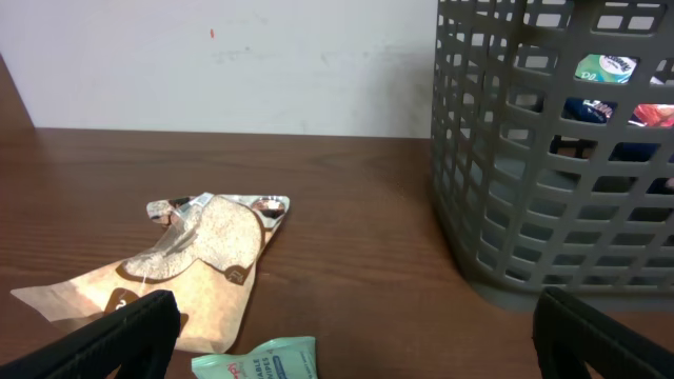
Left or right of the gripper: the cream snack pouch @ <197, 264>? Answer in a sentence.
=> That's left.
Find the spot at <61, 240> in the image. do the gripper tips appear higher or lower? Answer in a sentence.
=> The gripper tips are lower in the image.
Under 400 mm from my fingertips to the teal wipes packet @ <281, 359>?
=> yes
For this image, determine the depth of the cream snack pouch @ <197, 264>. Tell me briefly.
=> 309 mm or so.
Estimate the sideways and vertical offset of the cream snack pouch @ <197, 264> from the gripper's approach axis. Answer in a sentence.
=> Move the gripper 128 mm to the left and 124 mm down.
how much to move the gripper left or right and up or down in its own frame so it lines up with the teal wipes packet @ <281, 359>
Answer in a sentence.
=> The alignment correction needed for the teal wipes packet @ <281, 359> in the gripper frame is 38 mm to the left and 128 mm down.
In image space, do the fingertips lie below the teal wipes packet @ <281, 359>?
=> No.
